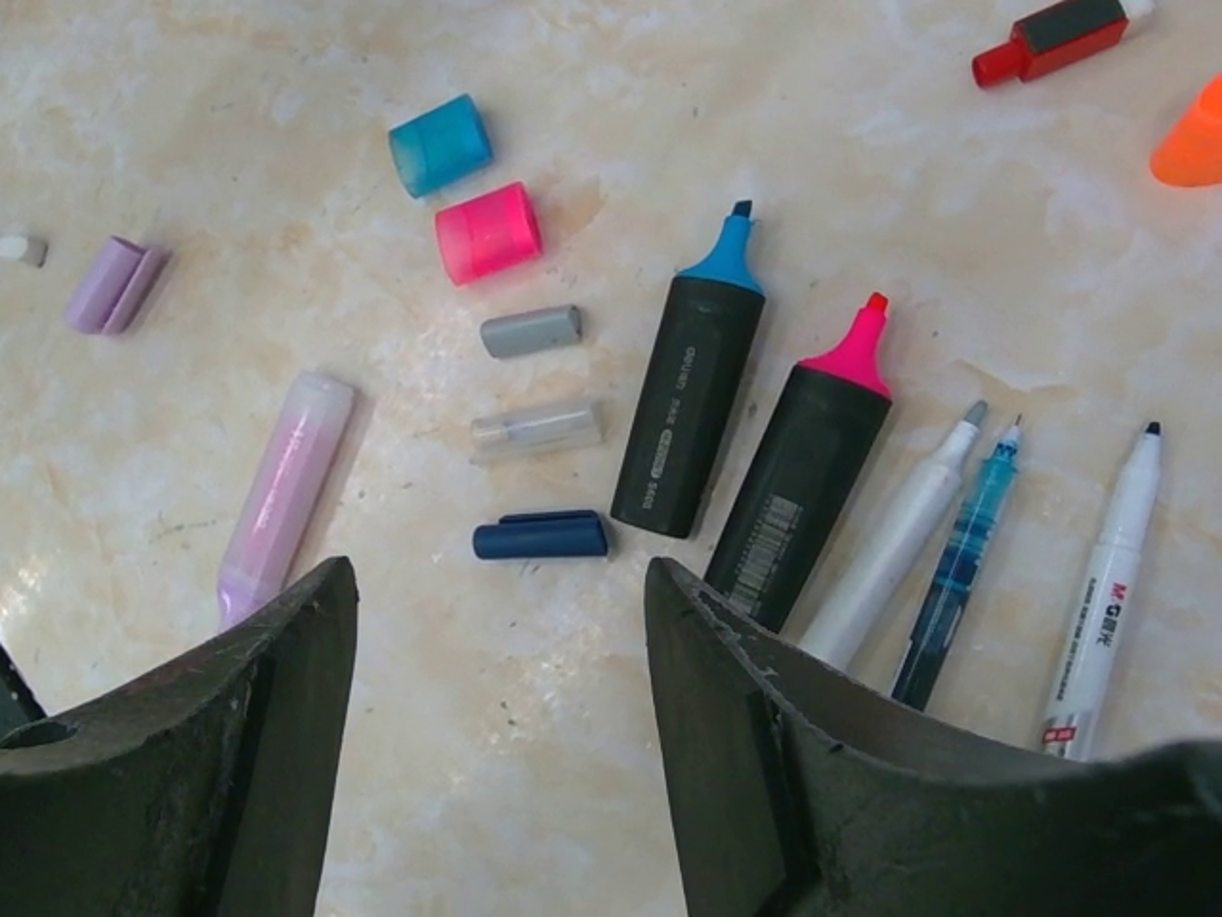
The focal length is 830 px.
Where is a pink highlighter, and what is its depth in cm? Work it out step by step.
Location: (317, 405)
Edges: (249, 494), (308, 517)
Apparent span = sqrt((308 - 249)**2 + (517 - 494)**2) = 63 px
Real span ~ 2.2 cm
Distance = focal length * real span / apparent span = 830 * 2.2 / 63 = 29.0 cm
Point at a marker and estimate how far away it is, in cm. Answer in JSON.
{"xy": [1077, 696], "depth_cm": 19.5}
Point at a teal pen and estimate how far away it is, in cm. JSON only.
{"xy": [997, 472], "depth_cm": 21.0}
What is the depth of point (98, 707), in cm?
8.3
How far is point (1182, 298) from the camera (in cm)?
20.6
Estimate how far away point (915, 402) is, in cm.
22.6
